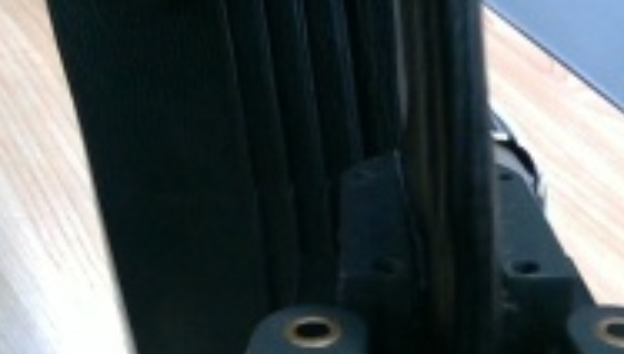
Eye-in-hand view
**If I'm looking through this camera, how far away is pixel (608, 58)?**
1.471 m.

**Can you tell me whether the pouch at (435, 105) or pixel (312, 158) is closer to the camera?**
The pouch at (435, 105).

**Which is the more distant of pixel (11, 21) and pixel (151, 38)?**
Pixel (11, 21).

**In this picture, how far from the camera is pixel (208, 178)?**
0.169 m.

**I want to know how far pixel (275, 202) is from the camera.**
0.165 m.

